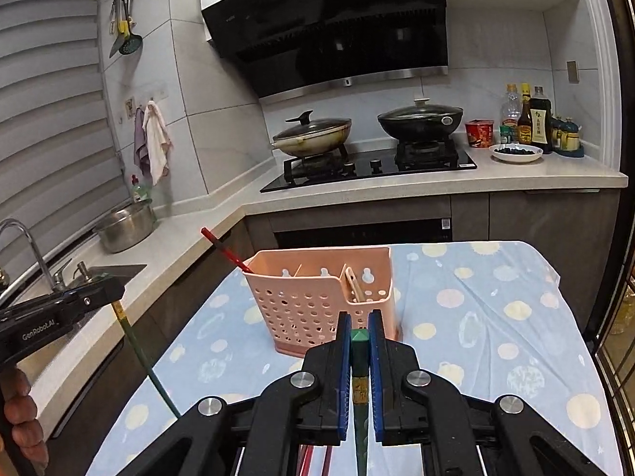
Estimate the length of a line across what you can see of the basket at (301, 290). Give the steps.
True size ≈ 18.1 cm
Edges: (258, 305), (393, 294)
Size in the image = √((393 - 258)² + (305 - 294)²) = 135 px
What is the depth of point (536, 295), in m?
0.430
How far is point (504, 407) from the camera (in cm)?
6.5
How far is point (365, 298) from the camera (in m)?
0.406
